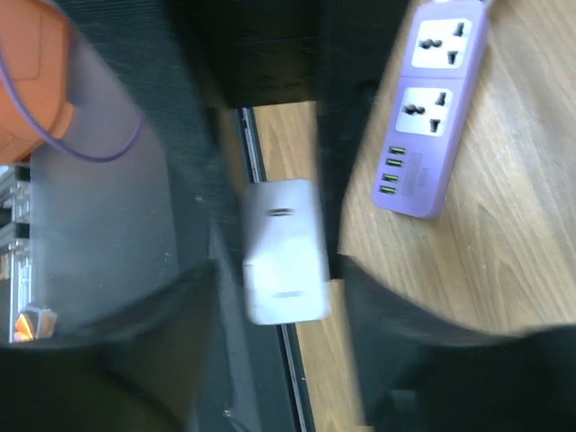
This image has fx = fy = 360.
Starting from the centre of the picture, which direction leads away from the purple strip at column 432, row 108, right or left?
left
Would the purple strip at column 432, row 108 lead if the plug at column 283, row 253 and the purple strip at column 432, row 108 got reeled in toward the camera together?
no
Would the purple strip at column 432, row 108 have to move leftward in the image to sit directly above or below the plug at column 283, row 253?
yes
